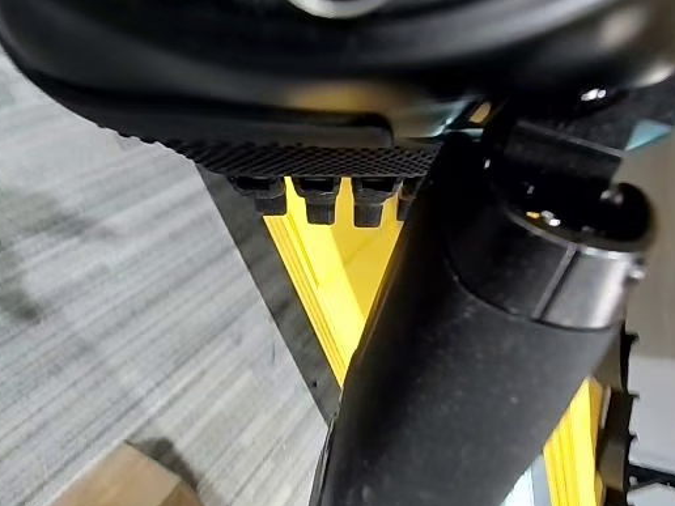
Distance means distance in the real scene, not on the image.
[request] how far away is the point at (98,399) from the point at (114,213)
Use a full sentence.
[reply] The direct distance between the point at (114,213) and the point at (98,399) works out to 28.1 centimeters.
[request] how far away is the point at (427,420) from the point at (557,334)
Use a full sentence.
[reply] The direct distance between the point at (557,334) and the point at (427,420) works out to 2.9 centimeters.
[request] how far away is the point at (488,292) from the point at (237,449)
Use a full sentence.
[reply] The direct distance between the point at (237,449) and the point at (488,292) works out to 87.1 centimeters.
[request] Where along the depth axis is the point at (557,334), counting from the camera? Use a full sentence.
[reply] Along the camera's viewing axis, the point at (557,334) is 6.1 centimeters out.
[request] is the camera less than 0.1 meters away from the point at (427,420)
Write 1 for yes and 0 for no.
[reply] 1
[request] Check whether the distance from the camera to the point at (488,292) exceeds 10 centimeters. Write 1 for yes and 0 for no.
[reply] 0
